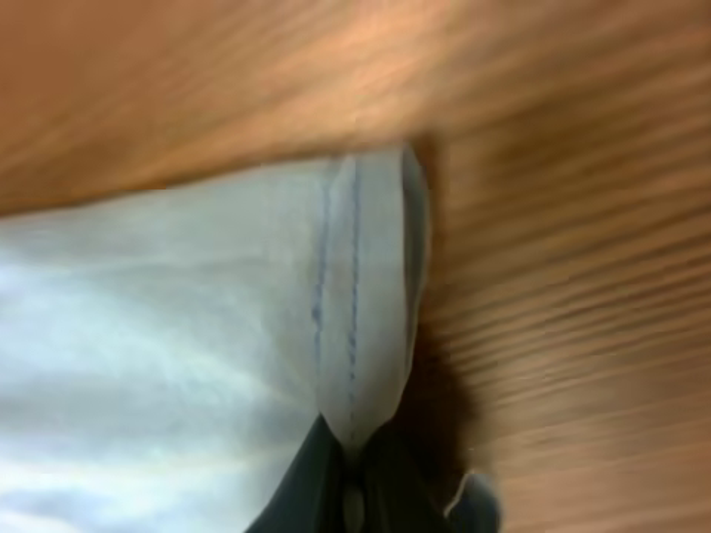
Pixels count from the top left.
Taking the spot at (588, 141) as the reference, how far behind it is the spot at (120, 213) in depth in meters? Reply in plain English.
The spot at (120, 213) is farther by 0.022m.
What's the z-distance of the spot at (40, 344) from the camera in meters? Reply in plain English.
About 0.161m from the camera.
How far away does the spot at (707, 440) sit from the point where this was shot in meters? Reply in plain English.
Somewhere near 0.145m.
How much is the distance from the spot at (588, 141) to the spot at (643, 327) in meters? Reply in plain English.
Estimated: 0.056m.
How far from the camera would you say the spot at (643, 327) is in meters? Reply in plain English.
Close to 0.137m.
Has the spot at (157, 169) got more than 0.2m of space between it and the camera?
No
